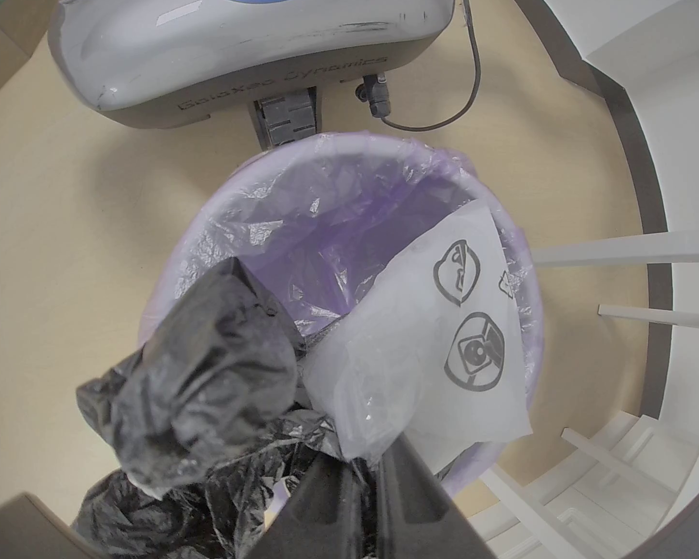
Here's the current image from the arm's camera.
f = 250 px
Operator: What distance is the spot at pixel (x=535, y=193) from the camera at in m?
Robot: 0.431 meters.
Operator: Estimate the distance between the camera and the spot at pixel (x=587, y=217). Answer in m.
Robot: It's 0.468 meters away.
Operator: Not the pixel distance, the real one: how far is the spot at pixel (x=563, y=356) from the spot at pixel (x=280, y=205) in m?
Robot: Looks like 0.658 meters.
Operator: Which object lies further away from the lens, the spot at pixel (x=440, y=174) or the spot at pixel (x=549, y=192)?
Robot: That would be the spot at pixel (x=549, y=192).
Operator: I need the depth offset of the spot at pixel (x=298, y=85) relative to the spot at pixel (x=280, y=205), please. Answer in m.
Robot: The spot at pixel (x=298, y=85) is farther by 0.070 meters.
